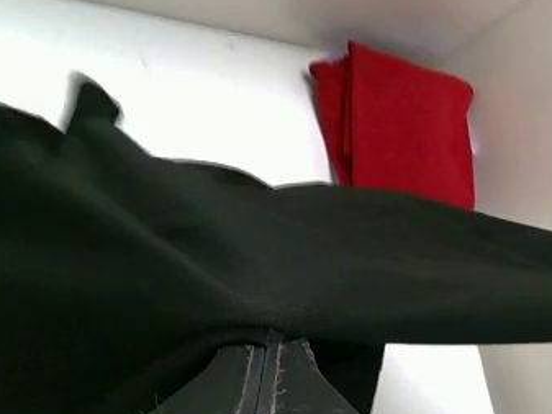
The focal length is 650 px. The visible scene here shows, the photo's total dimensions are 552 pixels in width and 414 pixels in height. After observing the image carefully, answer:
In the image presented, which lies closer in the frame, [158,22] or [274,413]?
[274,413]

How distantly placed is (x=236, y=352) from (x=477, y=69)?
3.079ft

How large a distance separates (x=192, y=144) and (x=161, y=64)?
10.2cm

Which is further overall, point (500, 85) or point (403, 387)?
point (500, 85)

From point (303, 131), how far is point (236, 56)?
0.420 ft

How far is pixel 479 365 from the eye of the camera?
0.89 metres

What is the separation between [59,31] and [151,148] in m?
0.15

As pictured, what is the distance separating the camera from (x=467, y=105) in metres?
0.96

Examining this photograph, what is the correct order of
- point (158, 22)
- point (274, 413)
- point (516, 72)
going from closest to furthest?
point (274, 413), point (158, 22), point (516, 72)

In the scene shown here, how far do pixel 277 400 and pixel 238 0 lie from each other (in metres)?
0.76

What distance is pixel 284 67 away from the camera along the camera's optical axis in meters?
0.88

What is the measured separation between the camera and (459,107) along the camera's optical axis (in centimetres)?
94.7

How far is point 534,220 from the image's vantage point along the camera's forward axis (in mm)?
887

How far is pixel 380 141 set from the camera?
848 millimetres

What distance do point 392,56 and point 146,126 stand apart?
0.38 m

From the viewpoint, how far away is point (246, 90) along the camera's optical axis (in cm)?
82.2

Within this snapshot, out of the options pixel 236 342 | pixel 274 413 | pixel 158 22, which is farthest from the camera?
pixel 158 22

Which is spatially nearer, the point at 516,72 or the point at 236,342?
the point at 236,342

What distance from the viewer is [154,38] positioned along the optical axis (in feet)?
2.52

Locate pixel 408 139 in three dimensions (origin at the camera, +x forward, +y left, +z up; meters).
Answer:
(0.864, -0.178, 0.089)

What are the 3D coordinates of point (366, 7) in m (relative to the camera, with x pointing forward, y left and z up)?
(0.861, -0.119, 0.260)

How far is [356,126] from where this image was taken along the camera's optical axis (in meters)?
0.84

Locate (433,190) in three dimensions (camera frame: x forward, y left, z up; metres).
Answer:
(0.856, -0.210, 0.021)
